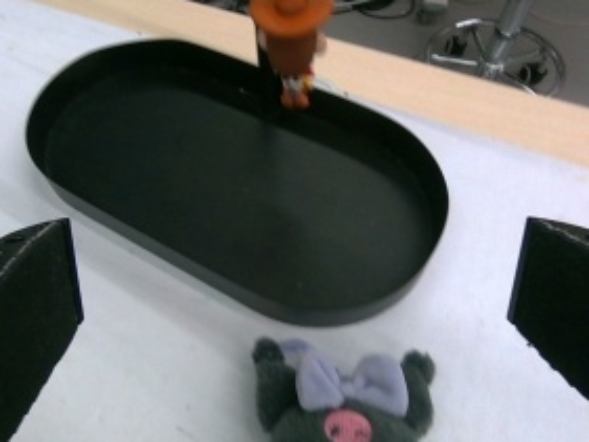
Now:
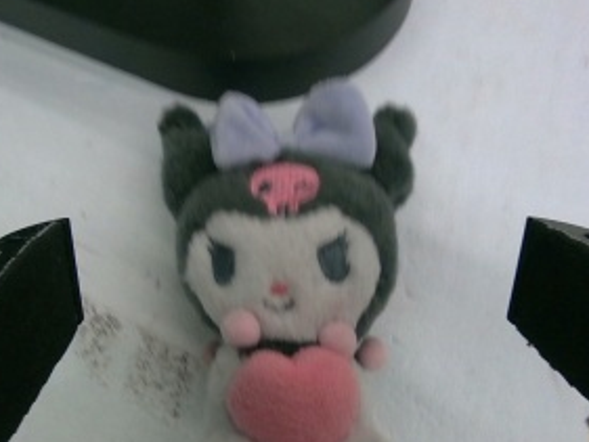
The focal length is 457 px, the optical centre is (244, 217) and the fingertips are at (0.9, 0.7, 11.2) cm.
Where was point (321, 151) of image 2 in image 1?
[371, 402]
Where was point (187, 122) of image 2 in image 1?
[274, 355]
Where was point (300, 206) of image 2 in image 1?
out of view
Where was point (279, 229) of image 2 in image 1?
out of view
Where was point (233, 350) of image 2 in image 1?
out of view
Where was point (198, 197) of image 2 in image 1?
[288, 429]
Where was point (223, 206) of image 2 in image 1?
out of view
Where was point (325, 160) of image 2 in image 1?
[374, 410]
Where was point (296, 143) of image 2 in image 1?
[354, 394]
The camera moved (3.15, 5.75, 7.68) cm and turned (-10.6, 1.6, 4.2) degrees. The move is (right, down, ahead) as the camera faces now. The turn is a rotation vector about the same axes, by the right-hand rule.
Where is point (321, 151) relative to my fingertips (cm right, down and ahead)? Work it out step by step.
Same point in image 1: (371, 402)
Lens distortion: small
Corrected for the turn = (371, 402) rotated by (10.6, -1.6, -4.2) degrees = (360, 300)
Disparity in y = 300 - 151 = 149 px
Pixels from centre = 300 - 217 = 83 px
Depth = (focal length * move down - pixels from centre * move ahead) / disparity = (457 * 5.75 - 83 * 7.68) / 149 = (2627.75 - 637.44) / 149 = 1990.31 / 149 = 13.4 cm
Right of the camera = (x - centre x) * depth / focal length = (321 - 244) * 13.4 / 457 = 2.3 cm
Down from the camera = (y - centre y) * depth / focal length = (151 - 217) * 13.4 / 457 = -1.9 cm
From the fingertips = (right, down, depth) - fingertips = (2.3, -1.9, 13.4) - (0.9, 0.7, 11.2) = (1.4, -2.6, 2.2) cm
Between the fingers? no
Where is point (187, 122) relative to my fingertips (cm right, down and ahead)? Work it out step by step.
Same point in image 1: (274, 355)
Lens distortion: small
Corrected for the turn = (274, 355) rotated by (10.6, -1.6, -4.2) degrees = (267, 265)
Disparity in y = 265 - 122 = 143 px
Pixels from centre = 265 - 217 = 48 px
Depth = (focal length * move down - pixels from centre * move ahead) / disparity = (457 * 5.75 - 48 * 7.68) / 143 = (2627.75 - 368.64) / 143 = 2259.11 / 143 = 15.8 cm
Right of the camera = (x - centre x) * depth / focal length = (187 - 244) * 15.8 / 457 = -2.0 cm
Down from the camera = (y - centre y) * depth / focal length = (122 - 217) * 15.8 / 457 = -3.3 cm
From the fingertips = (right, down, depth) - fingertips = (-2.0, -3.3, 15.8) - (0.9, 0.7, 11.2) = (-2.9, -4.0, 4.6) cm
Between the fingers? no
